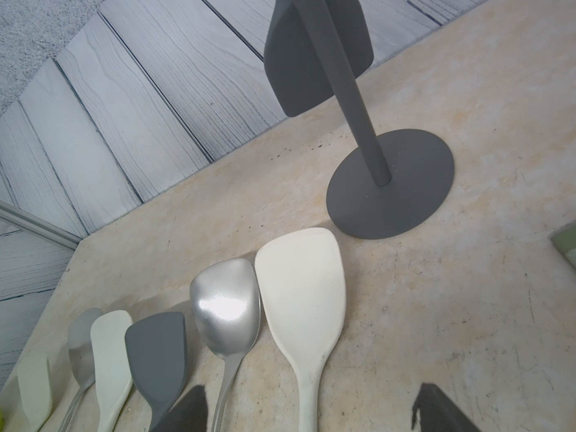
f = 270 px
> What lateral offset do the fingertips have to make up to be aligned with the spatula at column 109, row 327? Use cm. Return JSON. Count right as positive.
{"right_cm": -26.3}
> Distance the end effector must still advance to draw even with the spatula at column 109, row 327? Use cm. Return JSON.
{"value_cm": 19.6}
